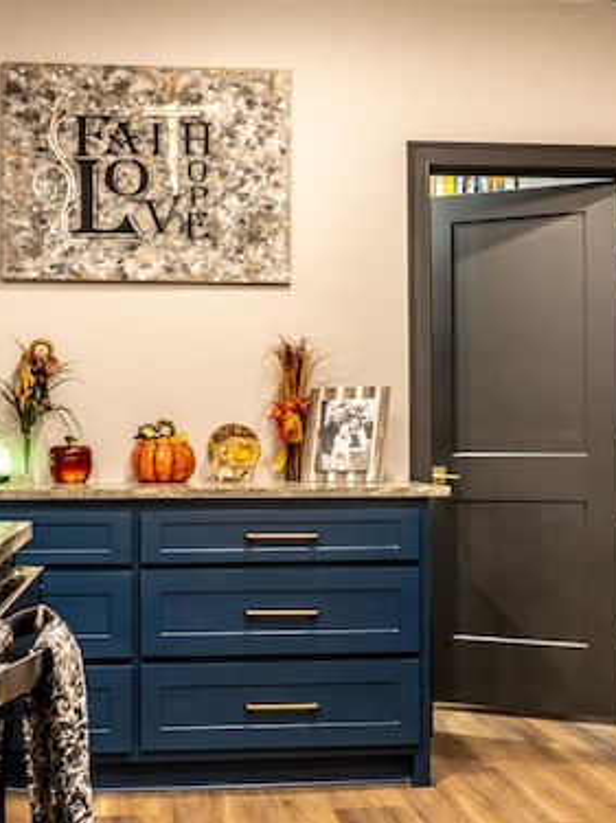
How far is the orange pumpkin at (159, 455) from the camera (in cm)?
332.6
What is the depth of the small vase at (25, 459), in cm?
347.7
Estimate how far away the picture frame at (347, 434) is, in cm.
346.5
